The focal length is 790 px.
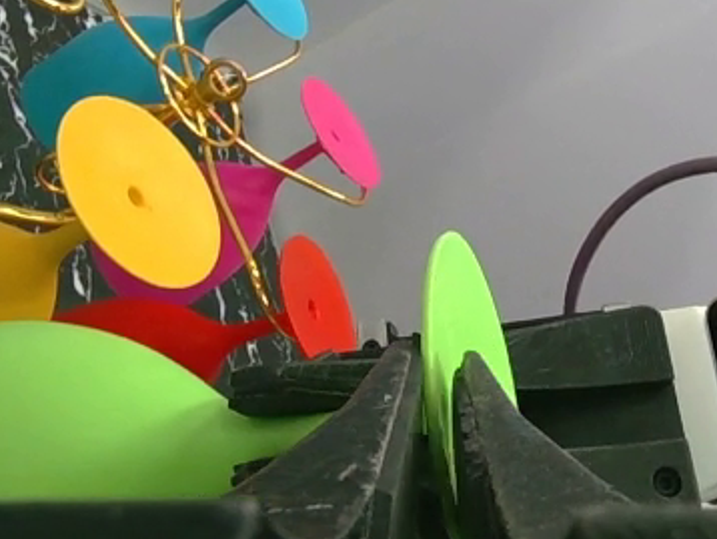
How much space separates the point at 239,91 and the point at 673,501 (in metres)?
0.286

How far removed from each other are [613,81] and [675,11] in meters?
0.107

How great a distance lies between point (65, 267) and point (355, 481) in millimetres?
698

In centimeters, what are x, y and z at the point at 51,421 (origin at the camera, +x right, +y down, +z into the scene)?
(-6.3, 3.1, 17.0)

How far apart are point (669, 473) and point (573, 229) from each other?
28.44 inches

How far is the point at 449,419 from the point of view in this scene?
0.419 feet

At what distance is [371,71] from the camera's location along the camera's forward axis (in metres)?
1.098

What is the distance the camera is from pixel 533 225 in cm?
92.8

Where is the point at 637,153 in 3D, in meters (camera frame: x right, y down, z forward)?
(0.321, -0.133, 0.870)

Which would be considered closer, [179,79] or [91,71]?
[179,79]

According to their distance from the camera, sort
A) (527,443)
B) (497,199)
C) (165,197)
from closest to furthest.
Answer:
(527,443) < (165,197) < (497,199)

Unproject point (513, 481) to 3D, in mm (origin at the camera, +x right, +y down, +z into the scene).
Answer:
(16, 21, 78)

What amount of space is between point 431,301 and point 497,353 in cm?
4.9

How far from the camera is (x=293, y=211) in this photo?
3.674ft

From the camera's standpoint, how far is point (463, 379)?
0.118 metres

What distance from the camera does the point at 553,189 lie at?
36.22 inches

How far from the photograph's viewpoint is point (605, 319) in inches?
8.50

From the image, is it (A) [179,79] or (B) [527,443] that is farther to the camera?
(A) [179,79]

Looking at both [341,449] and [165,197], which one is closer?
[341,449]

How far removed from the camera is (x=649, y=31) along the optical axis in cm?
88.5

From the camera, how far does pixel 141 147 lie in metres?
0.300

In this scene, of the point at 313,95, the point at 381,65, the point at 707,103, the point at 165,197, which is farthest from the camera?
the point at 381,65

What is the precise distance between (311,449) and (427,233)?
92.1 cm
